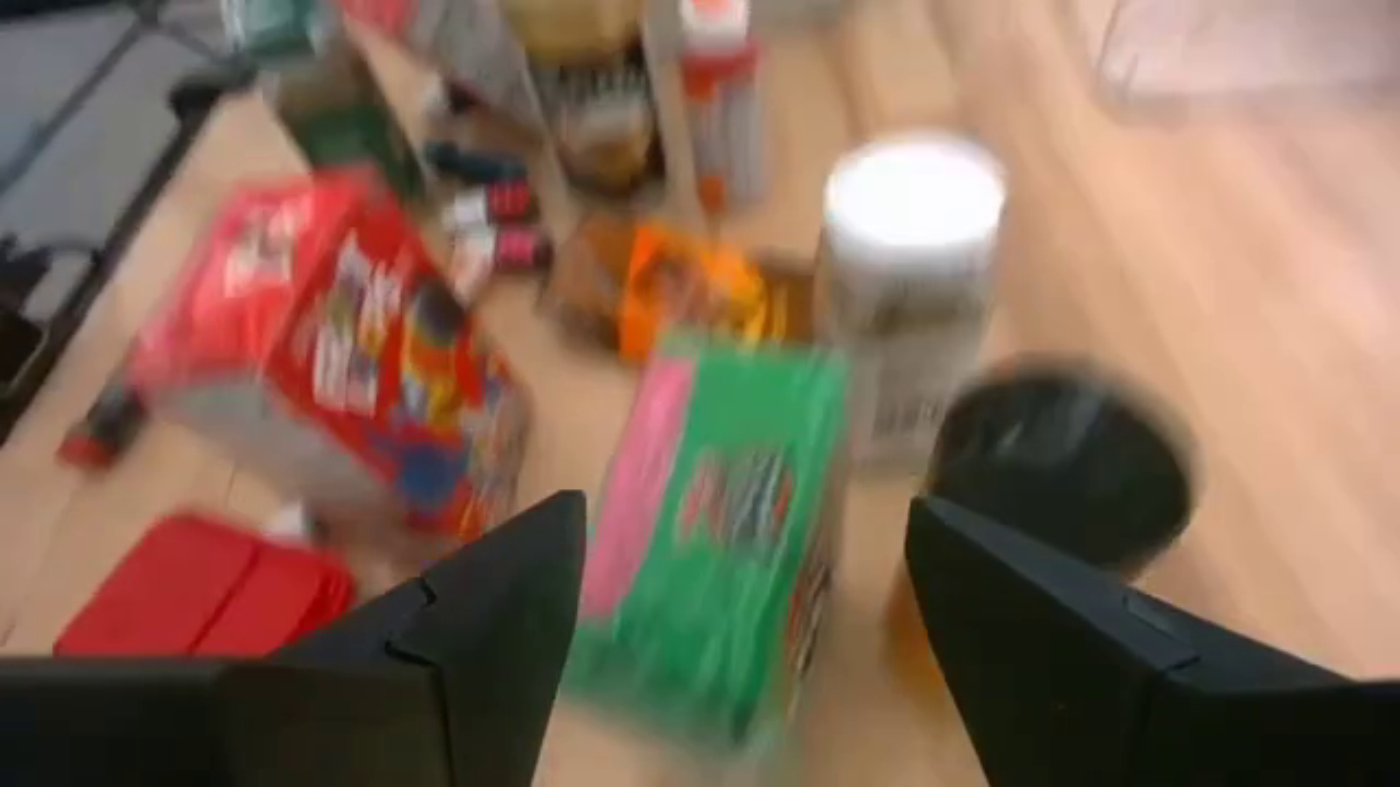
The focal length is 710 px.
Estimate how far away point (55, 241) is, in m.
0.408
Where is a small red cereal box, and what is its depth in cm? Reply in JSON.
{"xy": [313, 350], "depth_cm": 17.2}
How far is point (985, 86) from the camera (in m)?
0.376
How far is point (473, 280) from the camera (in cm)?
32.4
